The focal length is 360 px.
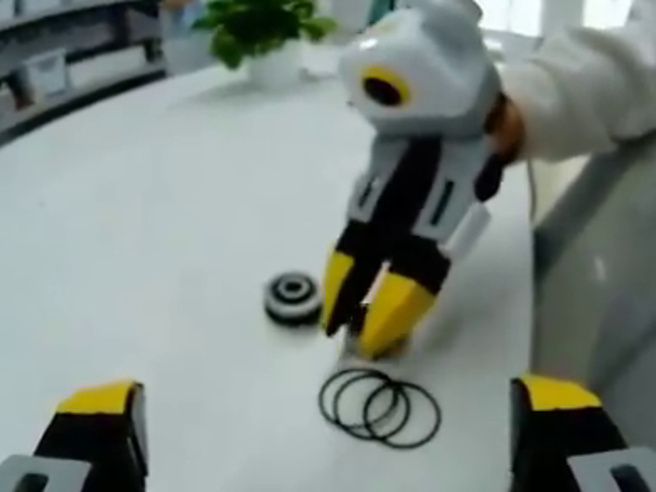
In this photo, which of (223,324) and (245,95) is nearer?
(223,324)

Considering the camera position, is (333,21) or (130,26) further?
(130,26)

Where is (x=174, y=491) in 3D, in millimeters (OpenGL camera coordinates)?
(-78, -130, -142)

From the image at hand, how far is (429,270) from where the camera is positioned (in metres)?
0.175

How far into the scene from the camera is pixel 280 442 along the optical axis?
17.3 cm

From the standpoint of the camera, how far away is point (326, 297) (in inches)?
8.27

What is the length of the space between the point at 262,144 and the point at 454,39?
41.3 centimetres

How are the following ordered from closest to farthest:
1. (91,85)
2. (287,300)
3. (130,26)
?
(287,300)
(91,85)
(130,26)

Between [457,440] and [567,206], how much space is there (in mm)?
254

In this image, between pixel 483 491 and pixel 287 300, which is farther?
pixel 287 300

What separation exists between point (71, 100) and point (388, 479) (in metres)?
2.825

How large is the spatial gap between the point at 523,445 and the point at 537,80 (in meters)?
0.228

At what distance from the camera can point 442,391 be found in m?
0.197

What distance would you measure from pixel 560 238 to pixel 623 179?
0.297 feet

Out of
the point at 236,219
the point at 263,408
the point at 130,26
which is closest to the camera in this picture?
the point at 263,408

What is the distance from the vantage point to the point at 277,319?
0.778 feet

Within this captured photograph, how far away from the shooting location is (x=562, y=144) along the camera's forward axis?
0.214m

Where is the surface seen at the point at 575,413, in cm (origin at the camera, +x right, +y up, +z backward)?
(6.6, -4.7, -7.2)

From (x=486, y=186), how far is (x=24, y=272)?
0.415m

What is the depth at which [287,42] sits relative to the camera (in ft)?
2.540

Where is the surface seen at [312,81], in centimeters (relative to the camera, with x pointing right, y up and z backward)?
(-4.1, 45.6, -92.4)

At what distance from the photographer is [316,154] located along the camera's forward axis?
1.590ft

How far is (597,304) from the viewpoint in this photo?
0.725 feet
